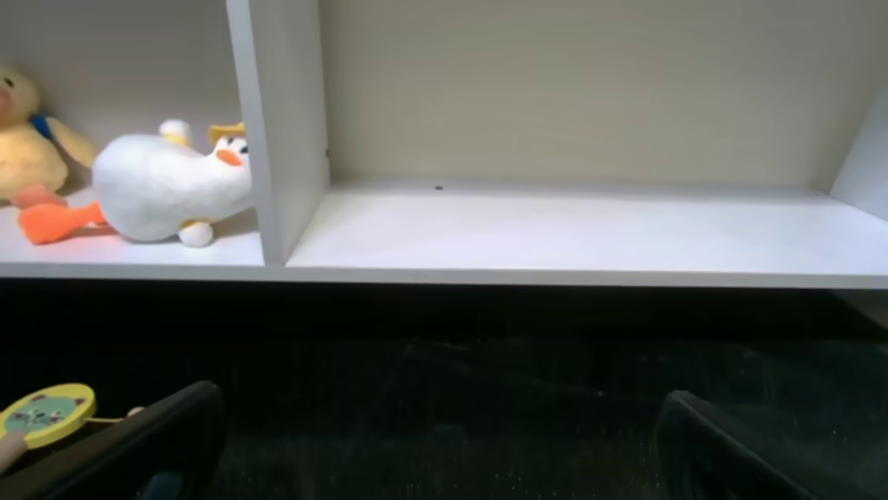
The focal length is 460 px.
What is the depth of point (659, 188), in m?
0.478
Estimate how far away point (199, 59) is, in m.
0.419
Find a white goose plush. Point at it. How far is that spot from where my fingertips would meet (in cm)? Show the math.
Where the fingertips would meet: at (443, 394), depth ≈ 9.9 cm
White goose plush: at (168, 189), depth ≈ 32.1 cm
Ahead = object depth - fingertip depth = 32.1 - 9.9 = 22.2 cm
Right of the fingertips ≈ -19.4 cm
Down from the fingertips ≈ -7.7 cm
Straight-line distance = √(ahead² + right² + down²) = √(22.2² + (-19.4)² + (-7.7)²) = 30.5 cm
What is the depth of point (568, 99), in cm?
45.1
